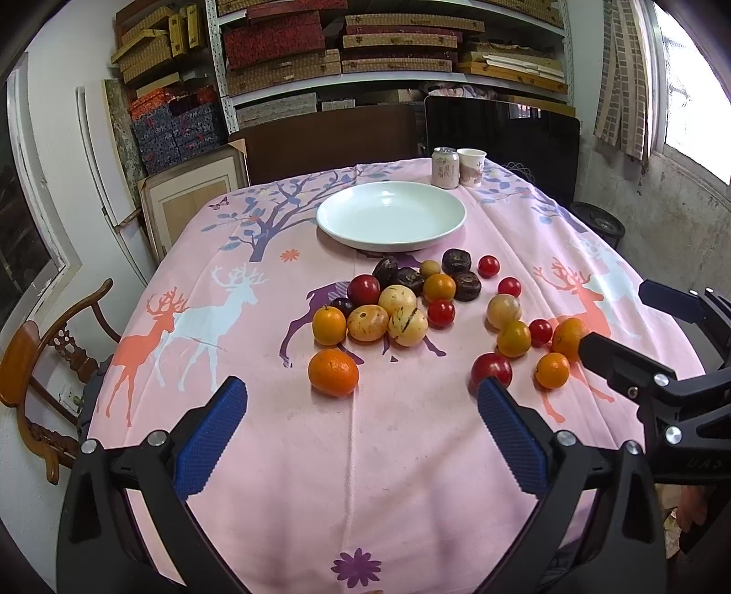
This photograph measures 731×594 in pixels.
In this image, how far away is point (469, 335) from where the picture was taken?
29.1cm

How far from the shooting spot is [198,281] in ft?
1.327

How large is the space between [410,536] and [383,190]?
565 mm

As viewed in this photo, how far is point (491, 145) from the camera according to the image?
1.118 metres

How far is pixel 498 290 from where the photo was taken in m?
0.323

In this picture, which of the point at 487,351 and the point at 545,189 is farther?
the point at 545,189

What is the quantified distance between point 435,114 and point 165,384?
4.401ft

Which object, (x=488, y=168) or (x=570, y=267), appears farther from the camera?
(x=488, y=168)

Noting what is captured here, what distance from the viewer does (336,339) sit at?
0.289m

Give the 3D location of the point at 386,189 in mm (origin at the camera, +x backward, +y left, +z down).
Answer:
(-549, -52, -231)

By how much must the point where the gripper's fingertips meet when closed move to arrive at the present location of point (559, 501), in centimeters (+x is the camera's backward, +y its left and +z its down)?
(9.0, -4.6, 1.2)

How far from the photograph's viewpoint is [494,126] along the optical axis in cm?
105.6

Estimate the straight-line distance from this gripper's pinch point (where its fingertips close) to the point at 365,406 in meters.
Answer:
0.129

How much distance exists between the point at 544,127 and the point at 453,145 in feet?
1.880

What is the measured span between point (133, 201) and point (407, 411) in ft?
5.455

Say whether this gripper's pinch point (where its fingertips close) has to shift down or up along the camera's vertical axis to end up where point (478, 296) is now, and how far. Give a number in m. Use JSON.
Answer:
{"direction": "up", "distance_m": 0.041}

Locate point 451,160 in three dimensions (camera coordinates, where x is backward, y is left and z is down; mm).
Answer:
(-544, -199, -312)

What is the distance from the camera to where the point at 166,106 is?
3.091ft

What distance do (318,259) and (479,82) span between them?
1367 millimetres

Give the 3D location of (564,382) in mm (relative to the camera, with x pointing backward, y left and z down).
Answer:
(-211, -195, 78)

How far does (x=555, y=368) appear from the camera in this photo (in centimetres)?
21.3

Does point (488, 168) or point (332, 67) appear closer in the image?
point (488, 168)

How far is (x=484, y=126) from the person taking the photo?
3.474 feet

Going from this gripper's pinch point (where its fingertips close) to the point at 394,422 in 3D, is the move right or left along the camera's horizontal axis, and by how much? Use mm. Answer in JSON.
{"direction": "right", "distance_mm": 30}

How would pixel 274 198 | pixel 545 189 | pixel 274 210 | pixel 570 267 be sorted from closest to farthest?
pixel 570 267, pixel 274 210, pixel 274 198, pixel 545 189

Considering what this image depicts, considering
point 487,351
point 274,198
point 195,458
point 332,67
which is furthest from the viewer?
point 332,67

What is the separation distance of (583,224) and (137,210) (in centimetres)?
184.5
